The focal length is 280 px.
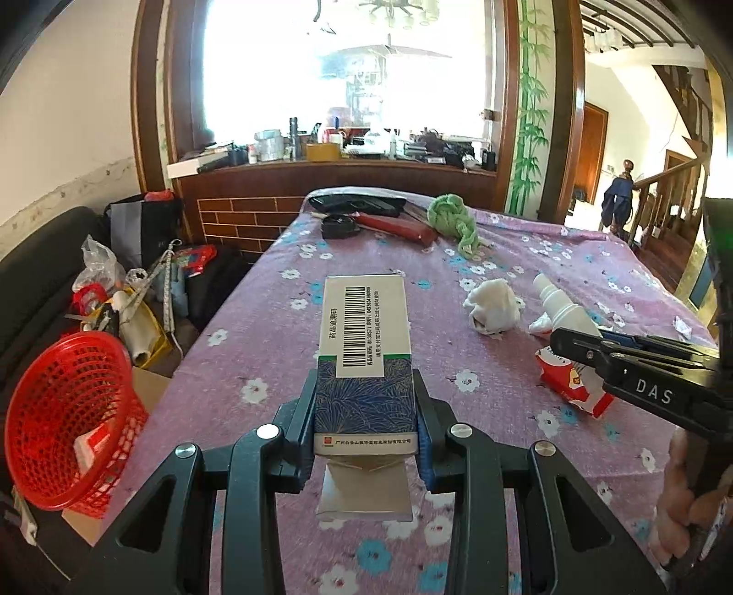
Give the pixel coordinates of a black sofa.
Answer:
(41, 256)

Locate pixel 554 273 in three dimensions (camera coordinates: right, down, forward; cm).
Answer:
(32.2, -5.4, 39.9)

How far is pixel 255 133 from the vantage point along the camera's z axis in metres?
0.776

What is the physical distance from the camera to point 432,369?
24.4 cm

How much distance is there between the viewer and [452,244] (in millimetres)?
468

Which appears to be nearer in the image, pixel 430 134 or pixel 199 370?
pixel 199 370

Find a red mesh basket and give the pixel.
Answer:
(69,421)

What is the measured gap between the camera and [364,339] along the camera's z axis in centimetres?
10.5

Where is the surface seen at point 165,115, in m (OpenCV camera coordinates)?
(-0.810, -0.771, 0.728)

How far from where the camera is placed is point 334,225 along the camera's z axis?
468 mm

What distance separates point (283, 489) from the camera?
6.6 centimetres

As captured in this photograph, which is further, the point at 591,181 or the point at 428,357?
the point at 591,181

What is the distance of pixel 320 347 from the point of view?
0.103 meters

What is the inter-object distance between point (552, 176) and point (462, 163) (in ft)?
1.346

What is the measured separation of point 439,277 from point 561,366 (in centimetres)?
20.6

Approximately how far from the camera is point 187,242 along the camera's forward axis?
1026 millimetres

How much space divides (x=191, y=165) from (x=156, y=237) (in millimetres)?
313

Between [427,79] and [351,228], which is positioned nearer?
[351,228]

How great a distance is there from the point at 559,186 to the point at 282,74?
1.090 metres

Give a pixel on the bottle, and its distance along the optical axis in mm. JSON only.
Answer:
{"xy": [558, 302], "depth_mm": 168}

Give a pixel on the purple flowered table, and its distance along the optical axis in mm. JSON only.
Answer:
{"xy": [257, 321], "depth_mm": 287}
